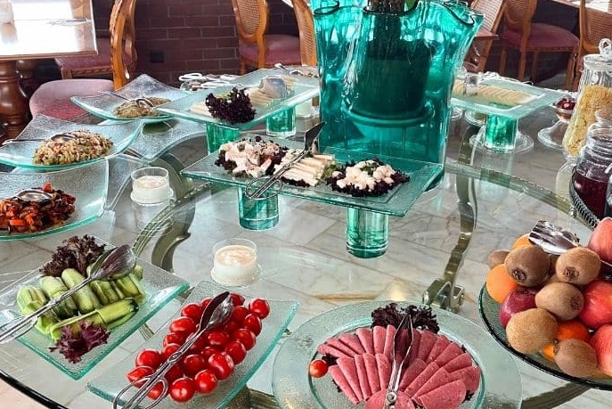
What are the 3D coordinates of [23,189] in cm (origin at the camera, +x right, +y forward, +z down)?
(-55, 138, -3)

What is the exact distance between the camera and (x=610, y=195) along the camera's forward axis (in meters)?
1.18

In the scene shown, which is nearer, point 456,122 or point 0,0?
point 456,122

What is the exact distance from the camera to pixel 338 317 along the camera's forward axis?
1.04 meters

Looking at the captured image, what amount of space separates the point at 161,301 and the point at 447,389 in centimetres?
46

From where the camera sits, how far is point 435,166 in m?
1.36

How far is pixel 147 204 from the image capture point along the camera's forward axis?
1438 mm

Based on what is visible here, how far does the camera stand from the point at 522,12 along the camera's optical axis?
419 centimetres

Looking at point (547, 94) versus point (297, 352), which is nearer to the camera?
point (297, 352)

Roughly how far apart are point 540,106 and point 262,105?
2.31ft

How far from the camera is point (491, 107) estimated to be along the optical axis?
5.47 feet

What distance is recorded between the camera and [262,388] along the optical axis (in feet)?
3.08

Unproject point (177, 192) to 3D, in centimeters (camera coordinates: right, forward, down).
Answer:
(-28, 151, -3)

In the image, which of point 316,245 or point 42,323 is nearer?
point 42,323

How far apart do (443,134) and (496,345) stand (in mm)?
615

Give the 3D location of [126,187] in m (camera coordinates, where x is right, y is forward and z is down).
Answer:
(-0.38, 1.49, -0.04)

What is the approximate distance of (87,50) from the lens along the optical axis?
9.03 feet

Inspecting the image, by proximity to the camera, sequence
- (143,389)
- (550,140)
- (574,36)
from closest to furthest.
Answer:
1. (143,389)
2. (550,140)
3. (574,36)

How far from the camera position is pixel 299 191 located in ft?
4.11

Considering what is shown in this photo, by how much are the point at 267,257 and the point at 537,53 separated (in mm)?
3742

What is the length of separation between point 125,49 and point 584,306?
3147 millimetres

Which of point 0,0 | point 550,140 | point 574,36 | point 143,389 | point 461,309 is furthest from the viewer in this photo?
point 574,36

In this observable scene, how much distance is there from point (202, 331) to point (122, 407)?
15 centimetres
